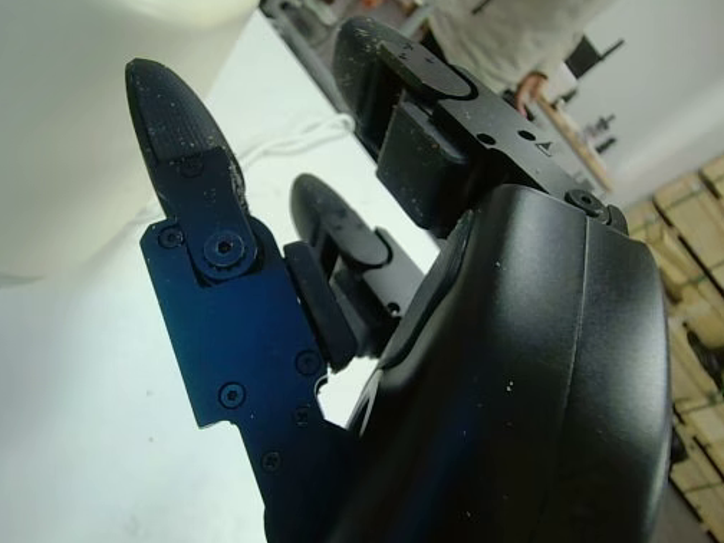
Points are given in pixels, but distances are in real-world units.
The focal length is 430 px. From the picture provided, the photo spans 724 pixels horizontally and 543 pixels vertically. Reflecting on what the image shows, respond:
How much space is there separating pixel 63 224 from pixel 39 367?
69 mm

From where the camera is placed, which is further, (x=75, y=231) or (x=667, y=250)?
(x=667, y=250)

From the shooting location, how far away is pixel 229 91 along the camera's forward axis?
1.460ft

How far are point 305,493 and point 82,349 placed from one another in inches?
7.92

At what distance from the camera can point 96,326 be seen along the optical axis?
0.751 ft

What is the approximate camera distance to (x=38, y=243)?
0.190 m

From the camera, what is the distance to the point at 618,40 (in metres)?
2.914

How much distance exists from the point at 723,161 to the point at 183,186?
305.9 centimetres

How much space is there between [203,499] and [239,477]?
24 millimetres

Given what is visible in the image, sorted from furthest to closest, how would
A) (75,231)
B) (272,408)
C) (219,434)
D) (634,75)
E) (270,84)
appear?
(634,75)
(270,84)
(219,434)
(75,231)
(272,408)

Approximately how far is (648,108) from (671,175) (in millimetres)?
485

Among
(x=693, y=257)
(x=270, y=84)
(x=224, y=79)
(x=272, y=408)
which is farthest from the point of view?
(x=693, y=257)

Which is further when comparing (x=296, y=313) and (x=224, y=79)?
(x=224, y=79)

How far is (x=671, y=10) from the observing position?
108.88 inches

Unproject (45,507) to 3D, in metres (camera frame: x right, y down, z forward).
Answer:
(-0.130, 0.097, 0.172)

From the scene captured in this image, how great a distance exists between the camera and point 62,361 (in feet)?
0.681

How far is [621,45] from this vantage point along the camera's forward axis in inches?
114.72

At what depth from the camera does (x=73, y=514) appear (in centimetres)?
17.8

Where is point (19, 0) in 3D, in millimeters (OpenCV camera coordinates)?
(-96, -76, 121)

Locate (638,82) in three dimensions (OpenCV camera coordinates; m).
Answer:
(1.854, -1.265, 2.923)

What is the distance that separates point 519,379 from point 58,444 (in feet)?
0.699

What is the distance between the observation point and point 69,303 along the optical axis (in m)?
0.225
